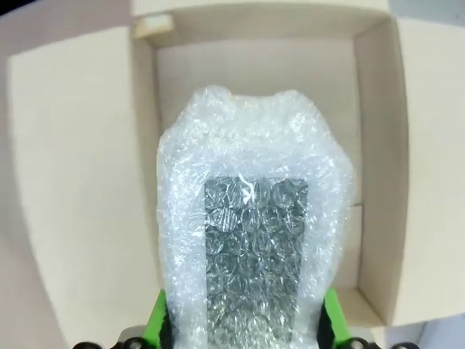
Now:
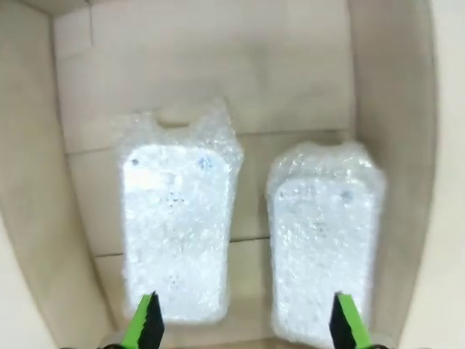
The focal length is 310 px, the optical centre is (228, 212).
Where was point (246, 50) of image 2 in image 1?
[292, 83]
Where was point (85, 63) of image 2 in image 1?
[181, 84]
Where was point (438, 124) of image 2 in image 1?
[412, 128]
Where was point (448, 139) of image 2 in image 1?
[418, 137]
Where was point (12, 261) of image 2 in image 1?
[145, 209]
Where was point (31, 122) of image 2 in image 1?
[151, 121]
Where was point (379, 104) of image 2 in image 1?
[378, 119]
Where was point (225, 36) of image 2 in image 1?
[278, 73]
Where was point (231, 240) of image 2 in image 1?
hidden
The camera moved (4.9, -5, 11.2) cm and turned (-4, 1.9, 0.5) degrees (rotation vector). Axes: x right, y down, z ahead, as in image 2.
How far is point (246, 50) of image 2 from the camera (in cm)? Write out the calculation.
In image 1: (292, 83)
Lens distortion: too large to triangulate
Depth ≈ 21.7 cm
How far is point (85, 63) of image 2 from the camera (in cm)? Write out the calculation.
In image 1: (181, 84)
Lens distortion: too large to triangulate
Depth ≈ 21.1 cm
